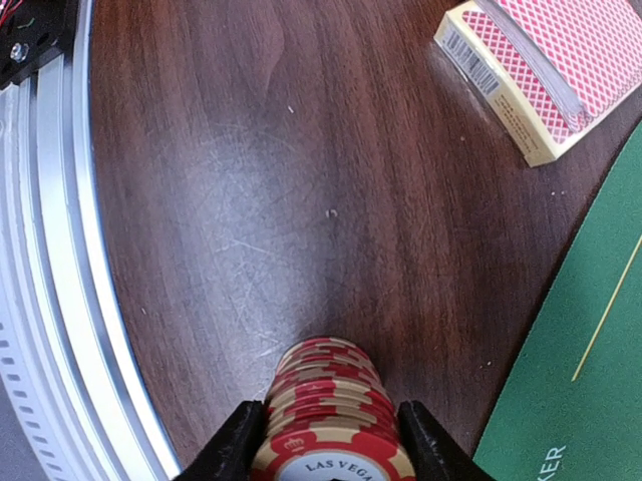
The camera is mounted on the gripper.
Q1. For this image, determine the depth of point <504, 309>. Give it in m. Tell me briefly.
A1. The camera is separated from point <504, 309> by 0.119 meters.

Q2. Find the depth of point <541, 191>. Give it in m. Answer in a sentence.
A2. As far as I can tell, point <541, 191> is 0.115 meters from the camera.

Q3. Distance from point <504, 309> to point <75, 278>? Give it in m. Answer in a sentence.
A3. In the real scene, point <75, 278> and point <504, 309> are separated by 0.188 meters, point to point.

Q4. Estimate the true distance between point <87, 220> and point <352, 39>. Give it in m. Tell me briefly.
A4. Straight-line distance, point <87, 220> to point <352, 39>: 0.139 meters.

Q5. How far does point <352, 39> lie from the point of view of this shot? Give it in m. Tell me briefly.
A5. The camera is separated from point <352, 39> by 0.118 meters.

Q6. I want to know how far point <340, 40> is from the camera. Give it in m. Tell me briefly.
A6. The depth of point <340, 40> is 0.118 meters.

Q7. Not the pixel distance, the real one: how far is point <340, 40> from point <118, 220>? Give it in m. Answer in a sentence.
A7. The vector from point <340, 40> to point <118, 220> has a length of 0.118 meters.

